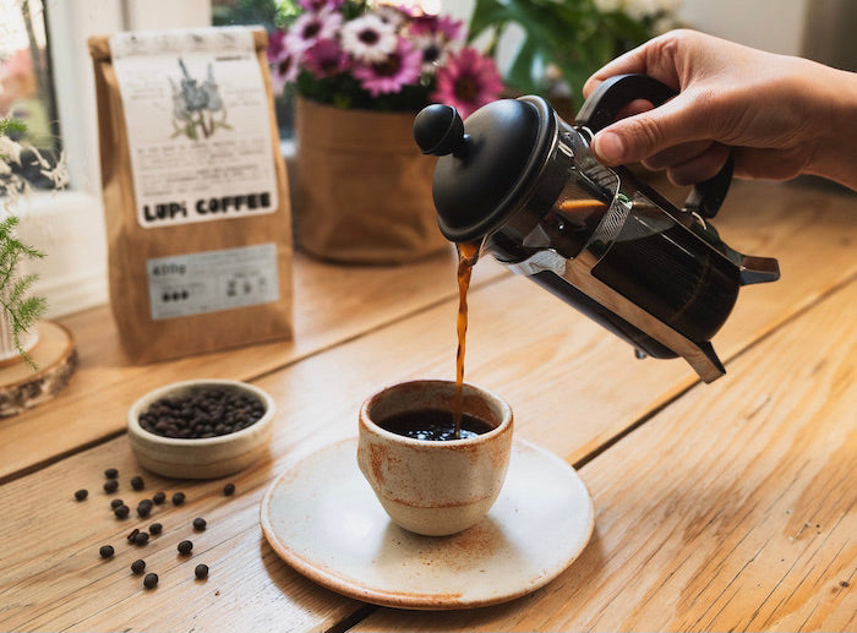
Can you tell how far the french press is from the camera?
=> It's roughly 29.9 inches from the lens.
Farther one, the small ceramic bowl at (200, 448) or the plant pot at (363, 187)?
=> The plant pot is farther.
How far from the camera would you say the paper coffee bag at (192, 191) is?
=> 38.4 inches from the camera.
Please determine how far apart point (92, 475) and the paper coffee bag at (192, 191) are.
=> 8.8 inches
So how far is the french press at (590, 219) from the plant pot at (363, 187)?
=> Around 16.6 inches, point to point.
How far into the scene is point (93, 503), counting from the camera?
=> Roughly 32.0 inches from the viewpoint.
